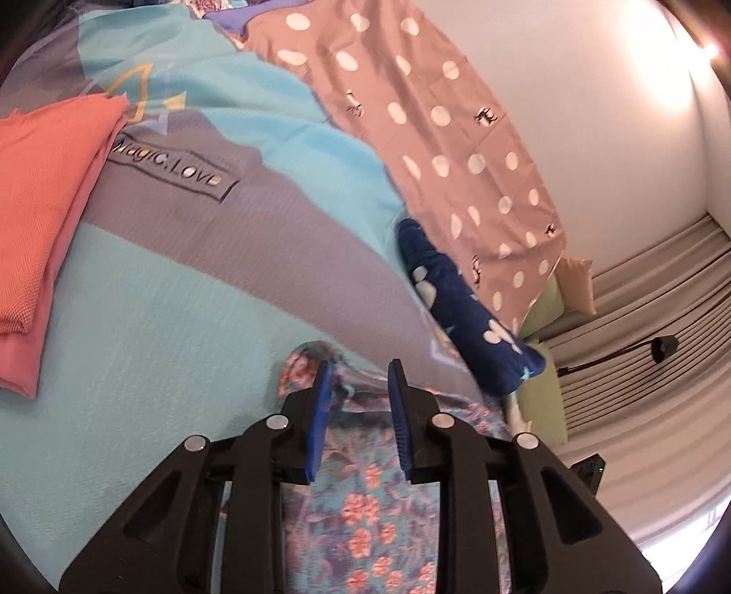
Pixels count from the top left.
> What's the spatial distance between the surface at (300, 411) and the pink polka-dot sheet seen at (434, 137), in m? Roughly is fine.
The actual distance between the surface at (300, 411) and the pink polka-dot sheet seen at (434, 137) is close to 0.83 m.
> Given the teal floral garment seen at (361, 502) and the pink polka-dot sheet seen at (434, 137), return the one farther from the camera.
Between the pink polka-dot sheet seen at (434, 137) and the teal floral garment seen at (361, 502), the one that lies farther from the camera is the pink polka-dot sheet.
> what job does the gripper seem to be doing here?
it seems to be handling a floral cloth on a bed, probably to fold it.
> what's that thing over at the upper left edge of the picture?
it's a folded piece of coral-coloured cloth.
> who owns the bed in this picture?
can't tell from the photo
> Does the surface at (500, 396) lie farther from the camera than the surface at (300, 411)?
yes
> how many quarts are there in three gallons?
twelve quarts
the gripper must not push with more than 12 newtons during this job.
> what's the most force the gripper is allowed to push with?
it can push with up to 12 newtons.
